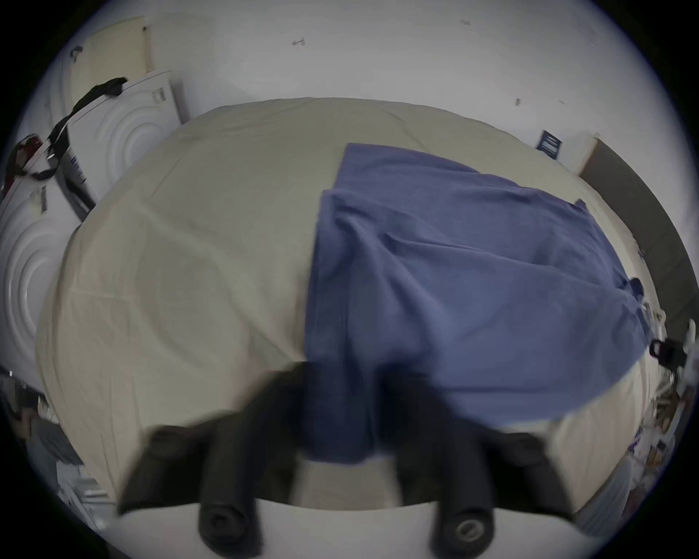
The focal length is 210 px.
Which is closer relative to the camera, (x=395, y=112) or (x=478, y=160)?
(x=478, y=160)

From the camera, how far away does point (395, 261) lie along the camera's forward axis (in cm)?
16.8

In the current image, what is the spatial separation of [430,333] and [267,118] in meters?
0.53

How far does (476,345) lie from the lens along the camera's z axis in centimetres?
14.0

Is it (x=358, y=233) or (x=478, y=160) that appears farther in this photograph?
(x=478, y=160)

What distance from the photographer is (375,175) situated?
20.5cm

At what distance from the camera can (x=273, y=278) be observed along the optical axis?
135 mm

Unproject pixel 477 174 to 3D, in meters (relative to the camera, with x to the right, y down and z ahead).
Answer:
(0.174, -0.146, 0.224)

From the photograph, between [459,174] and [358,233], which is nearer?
[358,233]

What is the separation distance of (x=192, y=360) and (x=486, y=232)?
0.29 m

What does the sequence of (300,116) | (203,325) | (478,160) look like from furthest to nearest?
(300,116) → (478,160) → (203,325)

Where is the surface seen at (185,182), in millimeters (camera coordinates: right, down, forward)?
(-233, -138, 208)

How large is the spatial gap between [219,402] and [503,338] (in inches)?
8.42

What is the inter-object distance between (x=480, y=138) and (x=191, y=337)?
649mm

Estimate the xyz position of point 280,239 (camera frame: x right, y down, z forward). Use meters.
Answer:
(-0.054, -0.032, 0.153)

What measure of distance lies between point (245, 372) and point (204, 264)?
0.309 feet

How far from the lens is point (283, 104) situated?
467mm

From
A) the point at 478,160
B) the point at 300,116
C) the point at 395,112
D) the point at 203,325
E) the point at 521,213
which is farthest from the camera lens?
the point at 395,112

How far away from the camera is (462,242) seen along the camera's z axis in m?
0.18

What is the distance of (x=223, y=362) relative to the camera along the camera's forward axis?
0.340 ft

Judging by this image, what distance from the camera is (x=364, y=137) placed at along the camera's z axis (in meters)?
0.27

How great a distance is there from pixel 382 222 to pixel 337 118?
1.061 feet

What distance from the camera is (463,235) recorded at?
0.19 metres
